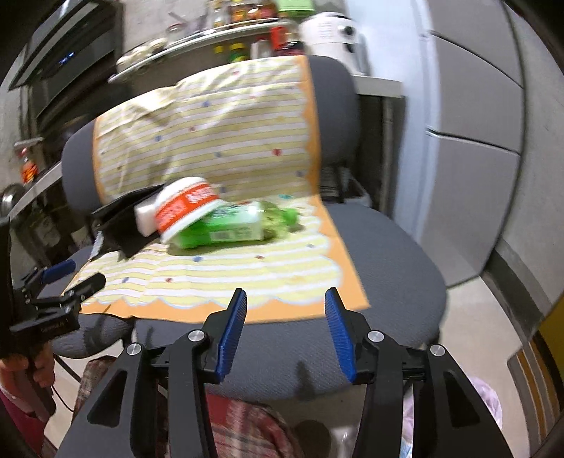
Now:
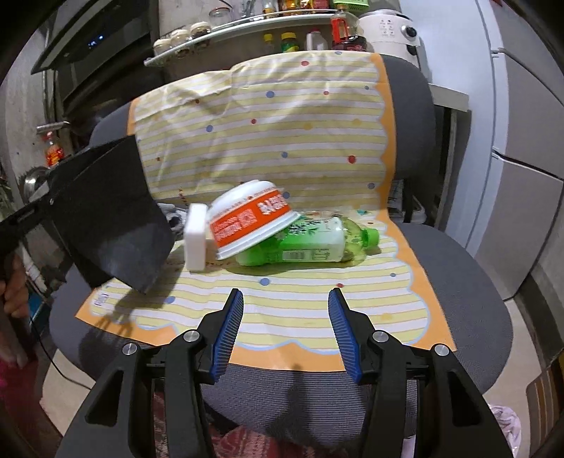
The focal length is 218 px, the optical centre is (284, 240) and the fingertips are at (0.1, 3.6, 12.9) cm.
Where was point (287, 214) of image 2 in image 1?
[212, 202]
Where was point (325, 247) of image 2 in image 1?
[246, 226]
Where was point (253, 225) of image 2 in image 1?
[183, 213]
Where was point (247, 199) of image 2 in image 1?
[178, 192]
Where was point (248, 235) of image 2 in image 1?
[179, 221]
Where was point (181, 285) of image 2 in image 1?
[134, 268]
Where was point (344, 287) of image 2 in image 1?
[264, 258]
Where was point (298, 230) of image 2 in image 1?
[221, 214]
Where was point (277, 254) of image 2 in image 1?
[206, 235]
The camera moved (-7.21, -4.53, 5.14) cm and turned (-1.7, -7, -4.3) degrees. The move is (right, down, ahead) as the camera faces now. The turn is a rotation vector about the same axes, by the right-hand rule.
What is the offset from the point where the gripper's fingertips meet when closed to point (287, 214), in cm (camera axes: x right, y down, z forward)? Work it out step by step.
In image 1: (212, 202)
Lens distortion: too large to triangulate
Depth ~ 29.9 cm
Right of the camera = (x - centre x) * depth / focal length = (287 - 284) * 29.9 / 218 = 0.4 cm
Down from the camera = (y - centre y) * depth / focal length = (214 - 240) * 29.9 / 218 = -3.6 cm
From the fingertips = (right, down, depth) - fingertips = (0.4, -3.6, 29.9) - (0.1, 3.6, 12.9) = (0.3, -7.2, 17.0) cm
Would the fingertips close on that exact spot? no
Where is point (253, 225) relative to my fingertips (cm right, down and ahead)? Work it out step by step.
In image 1: (183, 213)
Lens distortion: too large to triangulate
Depth ~ 27.4 cm
Right of the camera = (x - centre x) * depth / focal length = (253 - 284) * 27.4 / 218 = -3.9 cm
Down from the camera = (y - centre y) * depth / focal length = (225 - 240) * 27.4 / 218 = -1.9 cm
From the fingertips = (right, down, depth) - fingertips = (-3.9, -1.9, 27.4) - (0.1, 3.6, 12.9) = (-4.0, -5.5, 14.5) cm
Would the fingertips close on that exact spot? no
